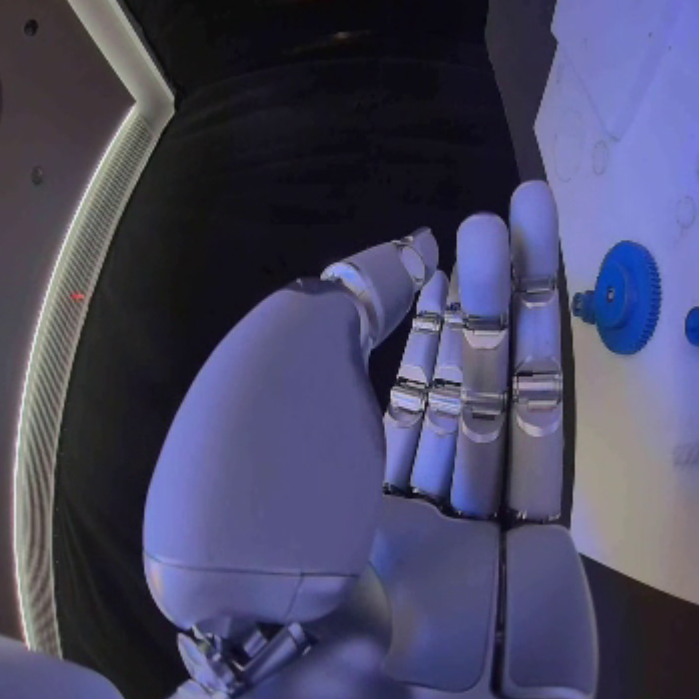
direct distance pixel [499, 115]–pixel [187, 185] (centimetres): 140.2
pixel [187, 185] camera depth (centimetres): 107.8
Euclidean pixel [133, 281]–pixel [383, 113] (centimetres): 125.2
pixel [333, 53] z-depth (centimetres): 108.9
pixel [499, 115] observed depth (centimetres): 81.0
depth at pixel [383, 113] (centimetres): 91.2
